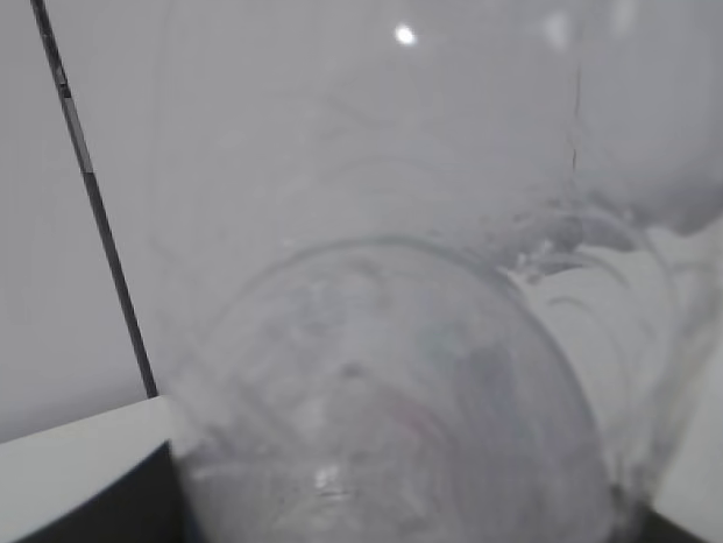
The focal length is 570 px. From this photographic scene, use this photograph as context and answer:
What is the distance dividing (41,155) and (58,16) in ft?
0.246

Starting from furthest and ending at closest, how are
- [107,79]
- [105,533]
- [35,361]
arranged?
[35,361], [107,79], [105,533]

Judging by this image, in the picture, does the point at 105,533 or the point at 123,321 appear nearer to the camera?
the point at 105,533

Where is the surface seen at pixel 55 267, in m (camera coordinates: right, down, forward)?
(-0.186, -0.003, 0.351)

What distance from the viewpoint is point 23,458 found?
0.361 metres

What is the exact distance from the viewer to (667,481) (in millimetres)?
312

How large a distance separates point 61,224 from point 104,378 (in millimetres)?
117

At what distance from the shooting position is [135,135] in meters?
0.336

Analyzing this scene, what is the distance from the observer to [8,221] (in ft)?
1.078

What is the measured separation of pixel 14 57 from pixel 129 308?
0.537ft

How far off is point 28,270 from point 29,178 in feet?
0.190

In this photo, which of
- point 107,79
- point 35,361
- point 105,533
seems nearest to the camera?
point 105,533

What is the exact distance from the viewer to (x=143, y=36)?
0.317 metres

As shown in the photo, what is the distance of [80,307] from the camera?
36.9 centimetres

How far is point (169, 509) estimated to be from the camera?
0.073m

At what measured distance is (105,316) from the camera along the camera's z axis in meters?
0.379

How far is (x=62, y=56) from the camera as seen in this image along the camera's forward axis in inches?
11.95

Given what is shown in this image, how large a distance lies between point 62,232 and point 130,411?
130 millimetres

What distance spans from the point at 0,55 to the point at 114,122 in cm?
6.2

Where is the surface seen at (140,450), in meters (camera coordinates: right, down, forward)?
(-0.136, 0.110, 0.359)

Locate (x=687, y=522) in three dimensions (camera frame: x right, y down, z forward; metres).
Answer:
(0.160, 0.123, 0.289)

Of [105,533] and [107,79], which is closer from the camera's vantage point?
[105,533]

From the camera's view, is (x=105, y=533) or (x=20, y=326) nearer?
(x=105, y=533)
